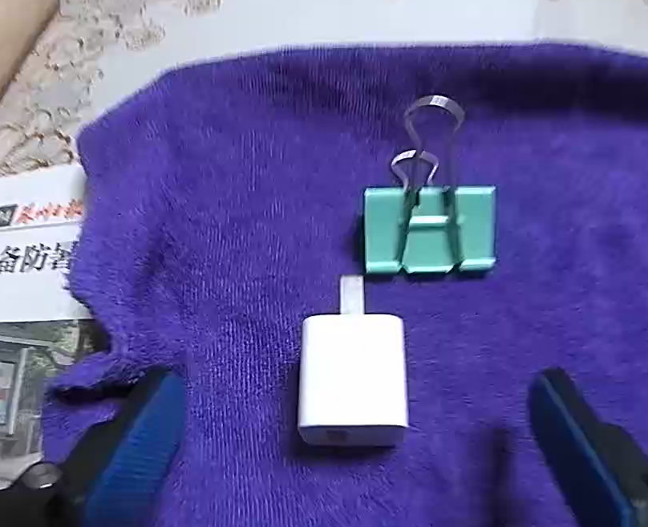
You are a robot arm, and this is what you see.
Is the spot at pixel (103, 413) more than 0.058 m from where the picture was taken?

Yep.

Is the spot at pixel (175, 215) more than 0.09 m from where the picture was taken?

Yep.

Is the spot at pixel (635, 278) more than 0.075 m from where the picture was taken?

Yep.

Is the spot at pixel (228, 476) more than 0.2 m from where the picture was taken?

Nope.

Is the spot at pixel (164, 101) more than 0.1 m from where the picture was taken?

Yep.

